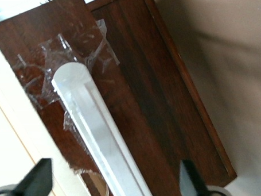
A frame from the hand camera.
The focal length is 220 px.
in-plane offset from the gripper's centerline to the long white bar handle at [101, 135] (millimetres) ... left by 11, then up by 8
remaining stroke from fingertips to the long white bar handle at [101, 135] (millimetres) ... 11
